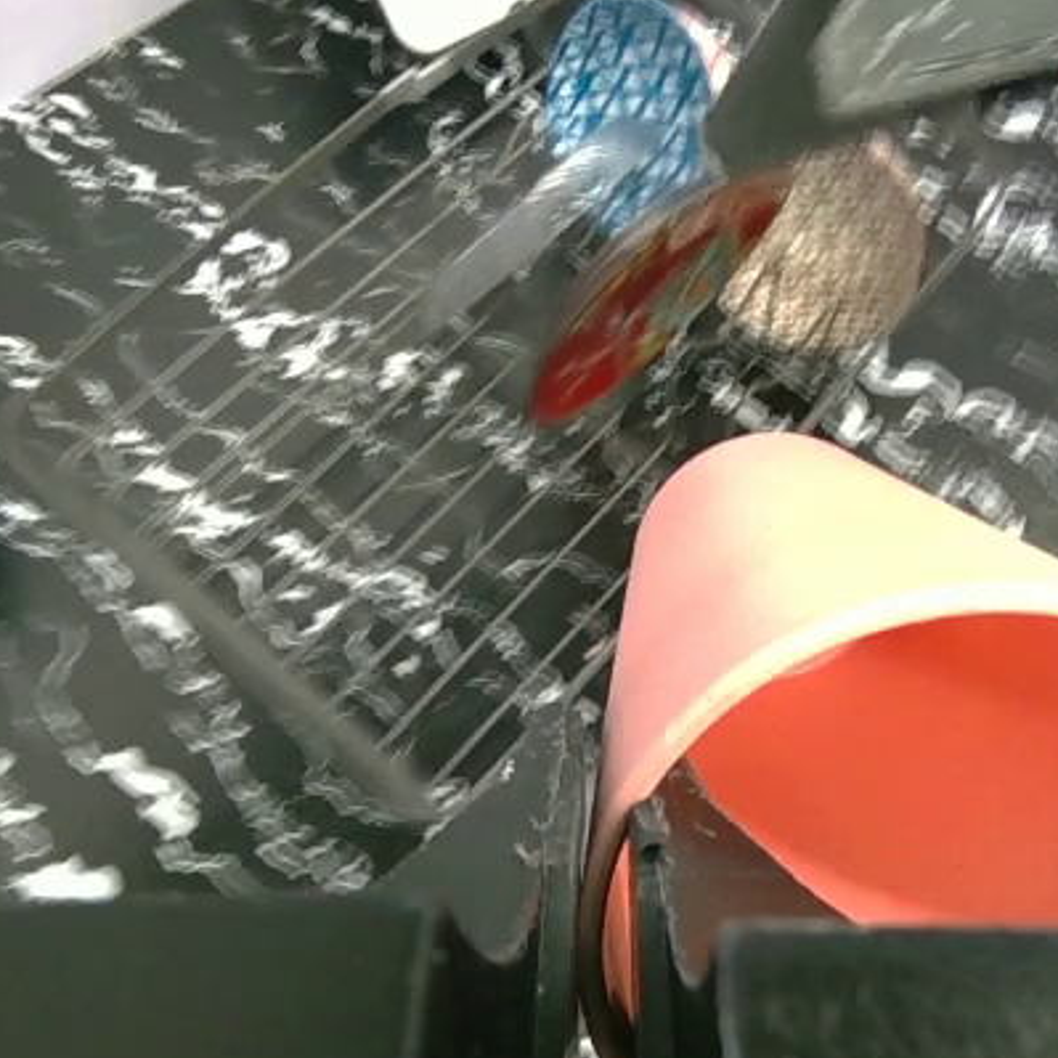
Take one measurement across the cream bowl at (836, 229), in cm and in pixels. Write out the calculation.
Physical size ≈ 11.1 cm
Opposite edges: (786, 352), (895, 151)
Apparent size = sqrt((895 - 786)^2 + (352 - 151)^2) = 229 px
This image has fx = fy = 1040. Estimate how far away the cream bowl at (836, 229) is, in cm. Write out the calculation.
Depth = focal length * physical size / apparent size = 1040 * 11.1 / 229 = 50.4 cm
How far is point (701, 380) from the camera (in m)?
0.564
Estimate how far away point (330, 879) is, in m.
0.451
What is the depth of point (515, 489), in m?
0.532
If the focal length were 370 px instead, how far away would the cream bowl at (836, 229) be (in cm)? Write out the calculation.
Depth = focal length * physical size / apparent size = 370 * 11.1 / 229 = 17.9 cm
